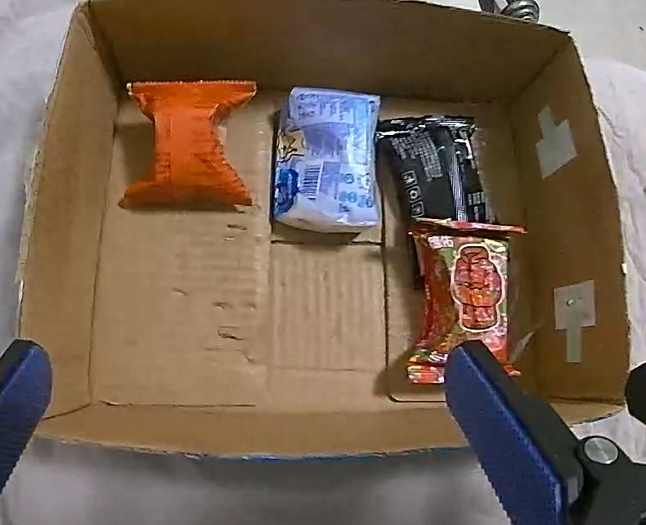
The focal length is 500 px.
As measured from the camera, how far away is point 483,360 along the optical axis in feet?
0.352

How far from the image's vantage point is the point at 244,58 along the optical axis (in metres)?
0.326

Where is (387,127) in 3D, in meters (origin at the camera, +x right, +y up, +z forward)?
(0.048, 0.096, 0.354)

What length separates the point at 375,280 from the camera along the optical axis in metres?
0.356

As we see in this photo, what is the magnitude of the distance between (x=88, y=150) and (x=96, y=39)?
7.5 centimetres

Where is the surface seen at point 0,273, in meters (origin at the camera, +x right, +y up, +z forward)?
(-0.221, -0.013, 0.297)

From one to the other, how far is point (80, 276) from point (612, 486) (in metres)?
0.297

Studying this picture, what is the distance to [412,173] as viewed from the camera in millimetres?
346

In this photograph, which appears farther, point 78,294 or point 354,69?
point 354,69

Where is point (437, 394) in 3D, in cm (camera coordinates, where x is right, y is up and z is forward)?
(8.3, -9.4, 34.5)

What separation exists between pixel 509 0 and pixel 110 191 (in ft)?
4.619

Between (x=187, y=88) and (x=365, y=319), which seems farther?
(x=365, y=319)

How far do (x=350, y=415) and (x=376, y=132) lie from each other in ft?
0.651

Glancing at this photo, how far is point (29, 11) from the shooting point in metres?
0.340

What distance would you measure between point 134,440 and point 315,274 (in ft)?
0.560

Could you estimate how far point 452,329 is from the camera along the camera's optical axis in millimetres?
318

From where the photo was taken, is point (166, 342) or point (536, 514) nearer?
point (536, 514)

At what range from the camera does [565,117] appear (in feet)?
1.048

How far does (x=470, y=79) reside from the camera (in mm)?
359

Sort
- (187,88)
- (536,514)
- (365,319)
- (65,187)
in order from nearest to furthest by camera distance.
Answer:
(536,514), (65,187), (187,88), (365,319)

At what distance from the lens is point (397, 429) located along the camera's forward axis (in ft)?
0.908

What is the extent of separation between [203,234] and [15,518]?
0.811 feet

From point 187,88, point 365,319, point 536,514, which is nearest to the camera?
point 536,514
